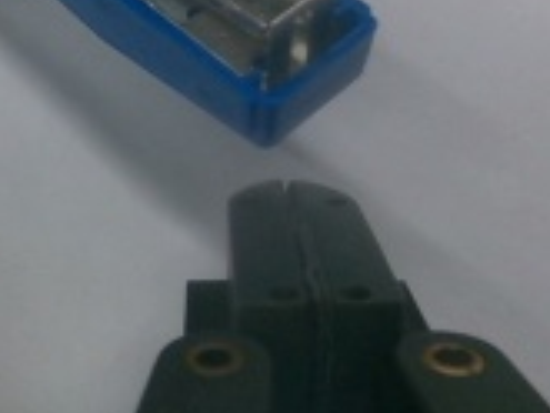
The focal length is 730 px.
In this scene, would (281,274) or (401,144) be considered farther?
(401,144)

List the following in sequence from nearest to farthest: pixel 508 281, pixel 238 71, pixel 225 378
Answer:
1. pixel 225 378
2. pixel 238 71
3. pixel 508 281

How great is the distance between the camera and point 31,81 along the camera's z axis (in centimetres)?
13.6

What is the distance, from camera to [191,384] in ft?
0.217

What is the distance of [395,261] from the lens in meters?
0.123

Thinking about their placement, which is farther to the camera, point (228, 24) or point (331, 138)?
point (331, 138)

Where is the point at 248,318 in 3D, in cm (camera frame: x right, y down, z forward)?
(-0.3, 1.2, 7.6)

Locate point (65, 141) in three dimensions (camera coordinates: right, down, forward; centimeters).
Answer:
(-3.8, -1.2, 13.0)

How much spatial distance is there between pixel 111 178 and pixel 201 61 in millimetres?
37

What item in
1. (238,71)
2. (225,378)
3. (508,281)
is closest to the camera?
(225,378)

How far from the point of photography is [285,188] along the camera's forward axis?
0.100 metres

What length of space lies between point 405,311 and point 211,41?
46mm

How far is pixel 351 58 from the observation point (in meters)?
0.102

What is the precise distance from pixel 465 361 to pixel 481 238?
5.8cm

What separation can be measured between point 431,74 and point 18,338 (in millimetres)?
91

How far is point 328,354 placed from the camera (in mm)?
77

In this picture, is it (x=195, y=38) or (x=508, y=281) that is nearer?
(x=195, y=38)

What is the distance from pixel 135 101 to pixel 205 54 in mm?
41

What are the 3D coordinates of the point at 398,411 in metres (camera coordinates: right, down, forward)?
(0.012, 0.019, 0.070)

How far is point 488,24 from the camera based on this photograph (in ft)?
0.499

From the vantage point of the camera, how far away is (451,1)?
0.155 m

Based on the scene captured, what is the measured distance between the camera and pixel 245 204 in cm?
9.6
